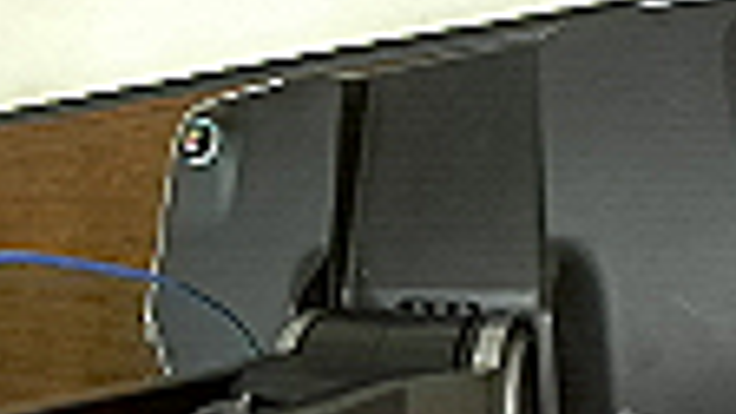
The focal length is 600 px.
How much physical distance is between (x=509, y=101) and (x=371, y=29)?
42.2 cm

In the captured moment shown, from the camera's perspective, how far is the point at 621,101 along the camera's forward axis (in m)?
0.44

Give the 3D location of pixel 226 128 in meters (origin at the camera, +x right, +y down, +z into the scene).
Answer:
(-0.153, -0.086, 0.635)

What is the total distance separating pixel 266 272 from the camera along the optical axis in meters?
0.57

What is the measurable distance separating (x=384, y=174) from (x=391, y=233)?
61mm

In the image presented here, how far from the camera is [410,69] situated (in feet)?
1.95

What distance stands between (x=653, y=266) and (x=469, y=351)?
14.7 centimetres

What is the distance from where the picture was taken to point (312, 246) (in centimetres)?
55.0

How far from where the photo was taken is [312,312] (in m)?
0.47

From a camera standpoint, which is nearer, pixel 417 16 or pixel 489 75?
pixel 489 75

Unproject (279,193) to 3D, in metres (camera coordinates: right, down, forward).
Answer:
(-0.088, -0.013, 0.586)

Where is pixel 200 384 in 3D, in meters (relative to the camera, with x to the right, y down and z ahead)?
(-0.086, 0.090, 0.307)

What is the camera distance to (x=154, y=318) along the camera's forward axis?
0.63m

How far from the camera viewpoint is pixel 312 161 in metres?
0.57

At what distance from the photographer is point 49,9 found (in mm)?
1247

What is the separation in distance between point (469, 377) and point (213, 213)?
366mm

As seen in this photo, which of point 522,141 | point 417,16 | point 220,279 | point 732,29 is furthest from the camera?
point 417,16

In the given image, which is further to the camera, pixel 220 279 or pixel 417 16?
pixel 417 16

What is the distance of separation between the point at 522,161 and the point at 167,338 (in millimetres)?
401

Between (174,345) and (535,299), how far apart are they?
37.0 cm

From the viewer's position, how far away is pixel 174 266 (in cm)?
64.0

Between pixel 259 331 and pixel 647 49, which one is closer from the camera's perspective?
pixel 647 49

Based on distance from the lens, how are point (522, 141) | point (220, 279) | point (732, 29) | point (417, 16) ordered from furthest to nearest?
point (417, 16) → point (220, 279) → point (522, 141) → point (732, 29)
